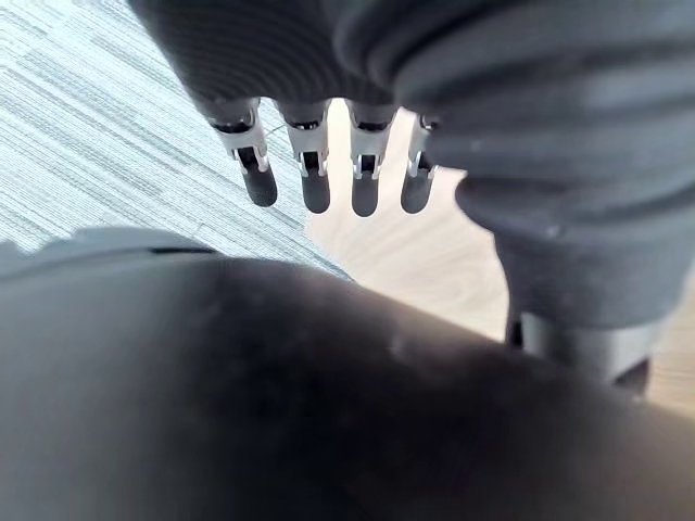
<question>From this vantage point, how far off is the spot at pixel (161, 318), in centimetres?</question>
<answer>7.0 cm.</answer>
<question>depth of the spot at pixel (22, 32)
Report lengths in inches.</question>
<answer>24.2 in.</answer>
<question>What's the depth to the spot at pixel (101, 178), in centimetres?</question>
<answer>58.5 cm.</answer>
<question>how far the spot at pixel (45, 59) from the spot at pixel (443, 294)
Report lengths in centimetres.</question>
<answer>84.7 cm.</answer>
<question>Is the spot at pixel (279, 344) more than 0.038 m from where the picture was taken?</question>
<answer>Yes.</answer>
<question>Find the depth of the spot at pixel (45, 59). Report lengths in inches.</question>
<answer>24.2 in.</answer>
